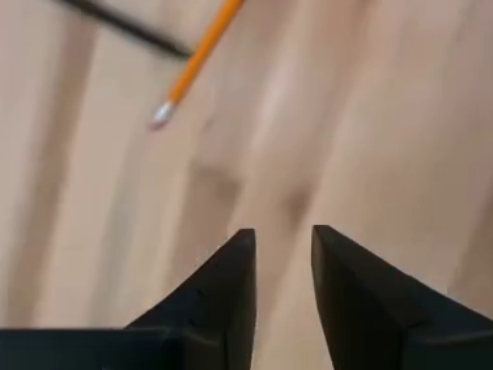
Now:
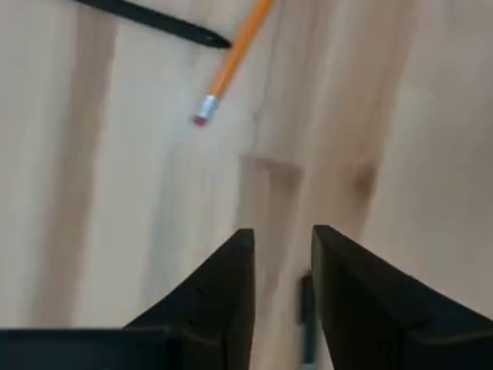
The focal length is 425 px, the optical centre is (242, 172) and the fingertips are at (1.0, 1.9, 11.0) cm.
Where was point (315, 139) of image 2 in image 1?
[258, 154]
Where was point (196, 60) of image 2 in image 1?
[160, 67]
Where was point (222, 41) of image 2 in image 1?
[184, 51]
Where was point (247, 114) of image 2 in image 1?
[200, 123]
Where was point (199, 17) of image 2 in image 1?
[167, 26]
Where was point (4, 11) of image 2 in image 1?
[11, 9]
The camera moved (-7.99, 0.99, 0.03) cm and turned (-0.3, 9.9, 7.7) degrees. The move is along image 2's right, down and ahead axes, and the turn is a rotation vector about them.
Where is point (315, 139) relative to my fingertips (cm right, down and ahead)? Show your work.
Match in image 1: (258, 154)
Lens distortion: small
With the camera's turn undone = (258, 154) rotated by (0.3, -9.9, -7.7) degrees = (182, 155)
Parallax in x = 182 − 315 = -133 px
Pixels from centre = 182 − 242 = -60 px
Depth = (focal length × move right − pixels from centre × move ahead) ÷ parallax = (425 × (-7.99) − (-60) × 0.03) ÷ (-133) = (-3395.75 − (-1.8)) ÷ (-133) = -3393.95 ÷ (-133) = 25.5 cm
Right of the camera = (x − centre x) × depth ÷ focal length = (315 − 242) × 25.5 ÷ 425 = 4.4 cm
Down from the camera = (y − centre y) × depth ÷ focal length = (139 − 172) × 25.5 ÷ 425 = -2.0 cm
Offset = (right, down, depth) − fingertips = (4.4, -2.0, 25.5) − (1.0, 1.9, 11.0) = (3.4, -3.9, 14.5) cm
Between the fingers? no
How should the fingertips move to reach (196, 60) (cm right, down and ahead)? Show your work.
Match in image 1: (160, 67)
Lens distortion: small
With the camera's turn undone = (160, 67) rotated by (0.3, -9.9, -7.7) degrees = (66, 77)
Parallax in x = 66 − 196 = -130 px
Pixels from centre = 66 − 242 = -176 px
Depth = (focal length × move right − pixels from centre × move ahead) ÷ parallax = (425 × (-7.99) − (-176) × 0.03) ÷ (-130) = (-3395.75 − (-5.28)) ÷ (-130) = -3390.47 ÷ (-130) = 26.1 cm
Right of the camera = (x − centre x) × depth ÷ focal length = (196 − 242) × 26.1 ÷ 425 = -2.8 cm
Down from the camera = (y − centre y) × depth ÷ focal length = (60 − 172) × 26.1 ÷ 425 = -6.9 cm
Offset = (right, down, depth) − fingertips = (-2.8, -6.9, 26.1) − (1.0, 1.9, 11.0) = (-3.8, -8.8, 15.1) cm
Between the fingers? no
